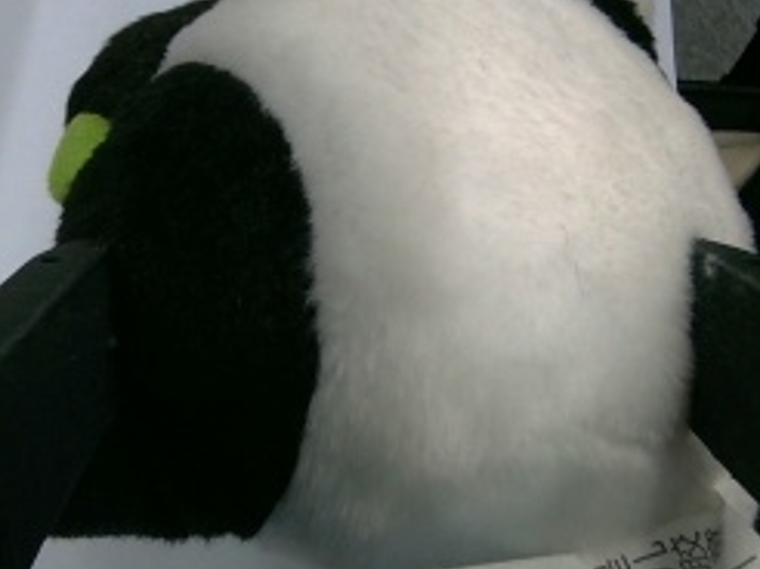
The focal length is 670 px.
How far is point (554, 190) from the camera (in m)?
0.086
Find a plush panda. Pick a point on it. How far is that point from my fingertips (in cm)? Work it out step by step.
Where the fingertips would meet: pixel (387, 270), depth ~ 11.4 cm
Plush panda: pixel (390, 174), depth ~ 8.4 cm
Forward = object depth - fingertip depth = 8.4 - 11.4 = -3.0 cm
Right of the fingertips ~ -0.2 cm
Down from the fingertips ~ -1.4 cm
Total distance = sqrt(forward**2 + right**2 + down**2) = sqrt((-3.0)**2 + (-0.2)**2 + (-1.4)**2) = 3.3 cm
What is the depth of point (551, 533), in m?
0.083
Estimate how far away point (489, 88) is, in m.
0.088
